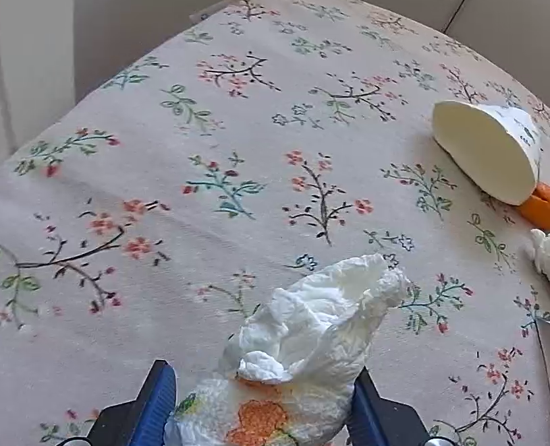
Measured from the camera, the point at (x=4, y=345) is 5.0 inches away.
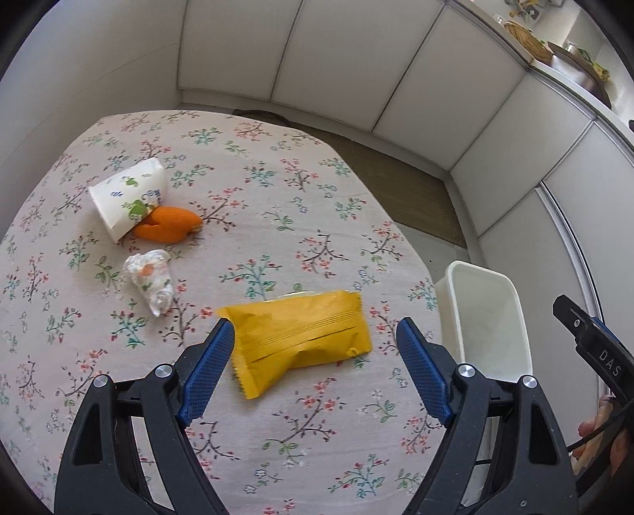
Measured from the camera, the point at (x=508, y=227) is 23.2 inches away.
